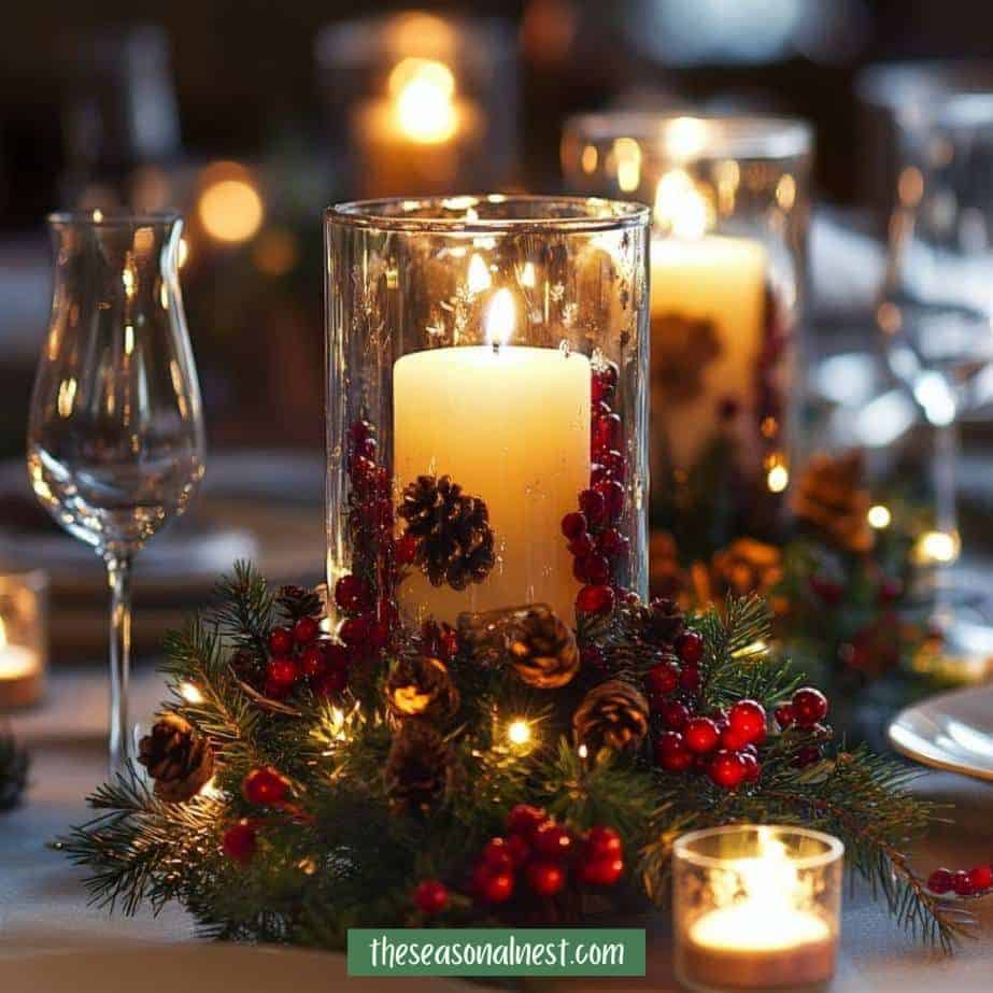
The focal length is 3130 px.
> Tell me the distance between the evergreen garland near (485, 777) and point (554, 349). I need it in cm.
17.0 cm
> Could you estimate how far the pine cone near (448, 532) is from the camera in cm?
115.2 cm
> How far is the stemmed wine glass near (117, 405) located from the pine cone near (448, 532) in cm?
21.2 cm
